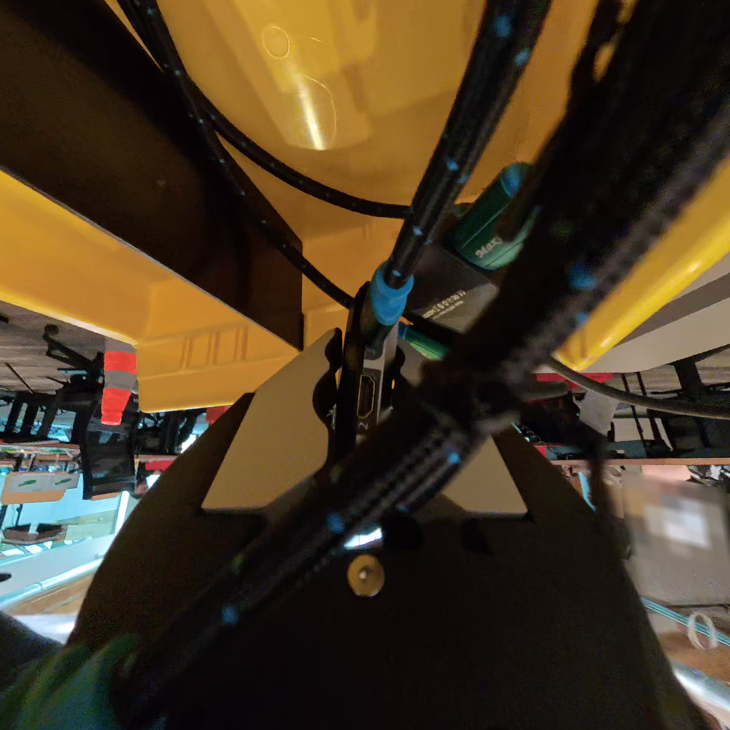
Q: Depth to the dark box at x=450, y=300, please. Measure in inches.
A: approx. 4.5 in
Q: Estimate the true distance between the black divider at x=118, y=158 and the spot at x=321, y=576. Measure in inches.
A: approx. 5.0 in
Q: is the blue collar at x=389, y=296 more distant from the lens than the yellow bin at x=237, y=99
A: no
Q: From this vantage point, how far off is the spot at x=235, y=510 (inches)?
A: approx. 2.5 in
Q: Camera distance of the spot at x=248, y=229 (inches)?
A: approx. 5.9 in
